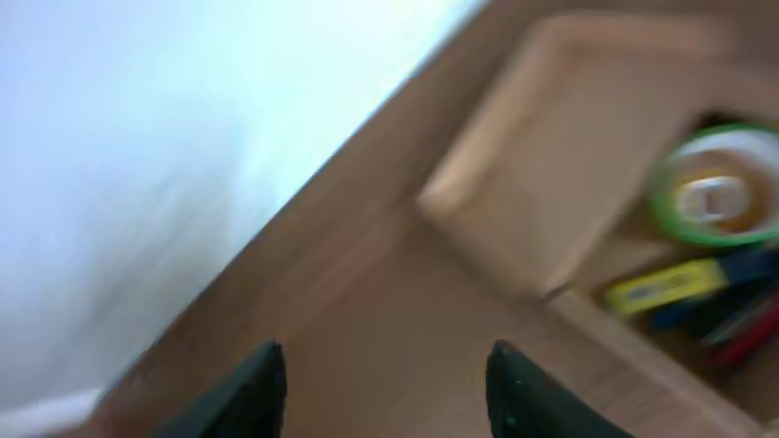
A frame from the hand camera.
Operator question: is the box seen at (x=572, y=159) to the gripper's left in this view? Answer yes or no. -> No
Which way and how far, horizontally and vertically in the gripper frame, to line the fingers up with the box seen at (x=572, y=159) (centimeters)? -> The sideways and vertical offset from the gripper's axis to the box seen at (x=572, y=159) is 15.0 centimeters to the right and 2.6 centimeters down.
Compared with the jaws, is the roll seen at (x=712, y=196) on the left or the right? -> I'd say right.
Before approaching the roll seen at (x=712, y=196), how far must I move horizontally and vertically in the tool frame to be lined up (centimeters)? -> The gripper should go 26.7 centimeters to the right and 5.3 centimeters down.
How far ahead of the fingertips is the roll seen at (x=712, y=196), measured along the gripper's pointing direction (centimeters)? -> About 22.9 centimeters, forward only.
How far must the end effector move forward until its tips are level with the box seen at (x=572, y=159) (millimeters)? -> That'd be 240 millimeters.
